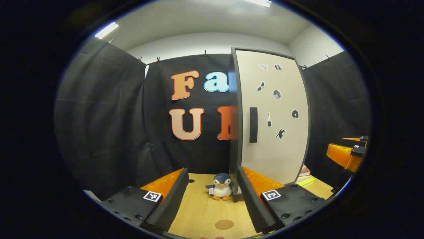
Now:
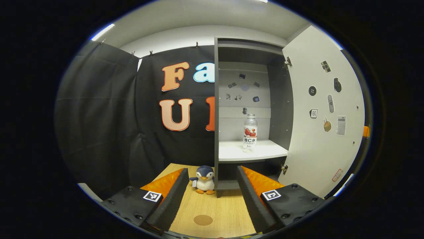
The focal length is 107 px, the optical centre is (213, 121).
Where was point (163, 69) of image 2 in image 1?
[172, 77]
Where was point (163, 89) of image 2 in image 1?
[173, 97]
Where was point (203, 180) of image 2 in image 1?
[220, 187]
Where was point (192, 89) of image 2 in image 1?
[203, 98]
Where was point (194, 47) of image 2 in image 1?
[202, 56]
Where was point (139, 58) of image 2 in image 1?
[146, 64]
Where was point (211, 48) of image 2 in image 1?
[220, 57]
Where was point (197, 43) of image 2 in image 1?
[205, 52]
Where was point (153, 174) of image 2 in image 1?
hidden
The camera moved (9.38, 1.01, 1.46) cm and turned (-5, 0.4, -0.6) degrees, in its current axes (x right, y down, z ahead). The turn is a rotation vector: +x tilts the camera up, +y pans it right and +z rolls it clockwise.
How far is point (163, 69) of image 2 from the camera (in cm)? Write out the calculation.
Match in image 1: (172, 77)
Lens distortion: too large to triangulate
Estimated depth ≈ 89.8 cm
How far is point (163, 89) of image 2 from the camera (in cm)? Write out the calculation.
Match in image 1: (173, 97)
Lens distortion: too large to triangulate
Estimated depth ≈ 91.2 cm
